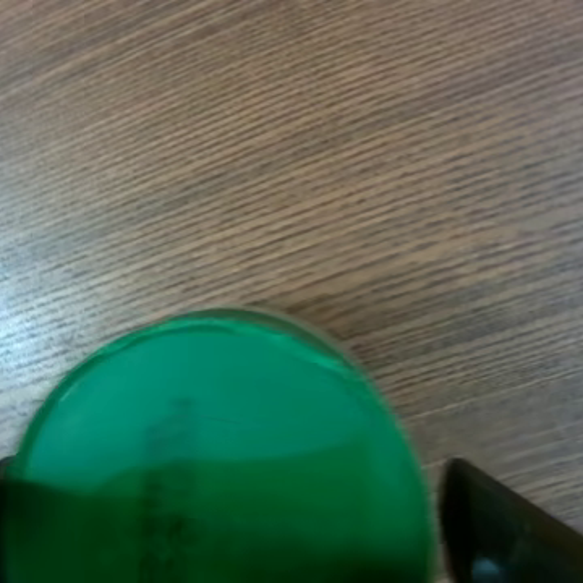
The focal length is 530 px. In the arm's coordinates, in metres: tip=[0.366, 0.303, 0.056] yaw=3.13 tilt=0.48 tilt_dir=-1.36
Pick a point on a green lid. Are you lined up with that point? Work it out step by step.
Green lid: at (212, 467)
Where the gripper would land: (233, 482)
Error right in the image: about -0.001 m
Error up in the image: about 0.008 m
Image right, in the arm's axes = (cos(yaw), sin(yaw)) = (cos(3.13), sin(3.13)) = (-1.000, 0.012)
Image up, in the arm's axes = (-sin(yaw), cos(yaw)) = (-0.012, -1.000)
Move = error right * image right + error up * image up = -0.001 * (-1.000, 0.012) + 0.008 * (-0.012, -1.000) = (0.001, -0.008) m
Target = tip + move = (0.366, 0.303) + (0.001, -0.008) = (0.367, 0.295) m
Distance to move = sqrt(0.001^2 + (-0.008)^2) = 0.008 m
Lined up (within 0.02 m)? 0.008 < 0.02, so yes
